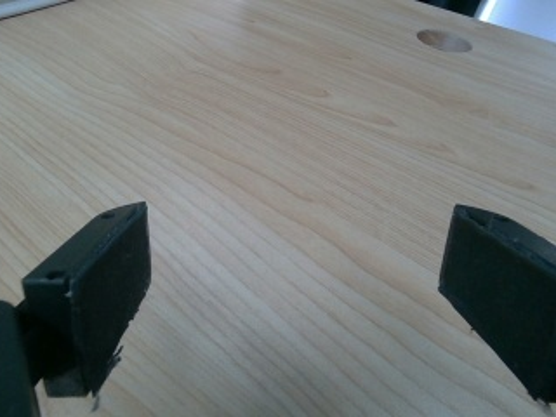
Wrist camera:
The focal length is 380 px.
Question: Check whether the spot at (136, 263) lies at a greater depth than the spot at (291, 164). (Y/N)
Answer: N

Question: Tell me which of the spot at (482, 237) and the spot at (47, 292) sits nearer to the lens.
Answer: spot at (47, 292)

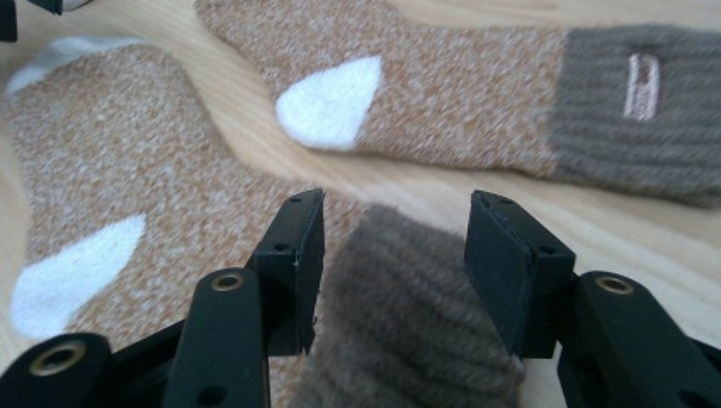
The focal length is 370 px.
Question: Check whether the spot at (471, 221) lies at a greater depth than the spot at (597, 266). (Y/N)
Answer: N

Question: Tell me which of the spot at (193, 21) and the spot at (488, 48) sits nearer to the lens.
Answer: spot at (488, 48)

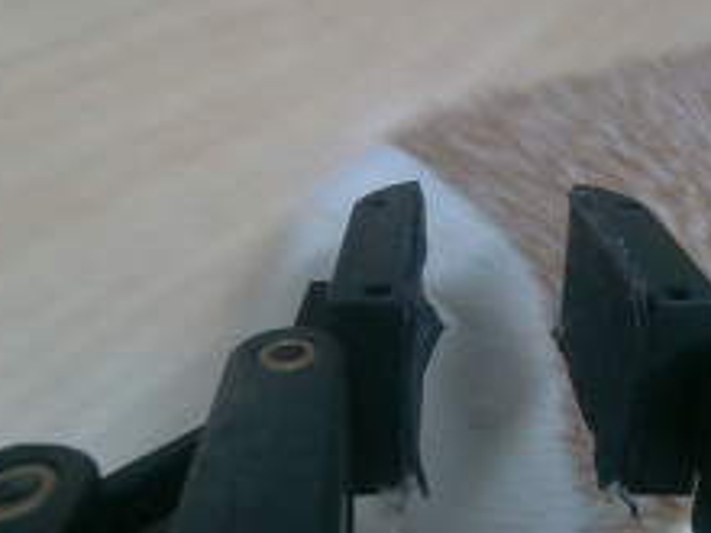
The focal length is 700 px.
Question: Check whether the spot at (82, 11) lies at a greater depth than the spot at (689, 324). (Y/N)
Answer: Y

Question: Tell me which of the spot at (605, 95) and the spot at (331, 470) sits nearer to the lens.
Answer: spot at (331, 470)

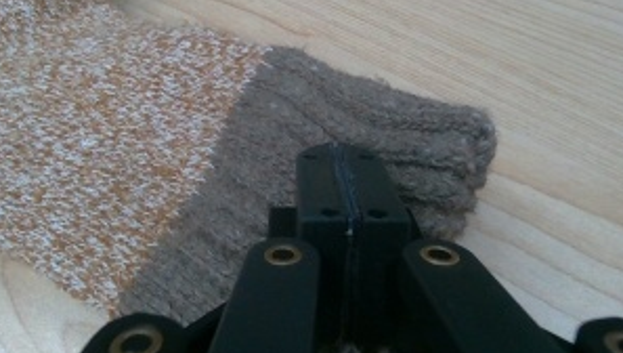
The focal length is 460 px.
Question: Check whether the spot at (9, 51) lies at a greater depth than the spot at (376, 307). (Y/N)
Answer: Y

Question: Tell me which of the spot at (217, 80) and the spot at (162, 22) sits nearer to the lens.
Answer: spot at (217, 80)

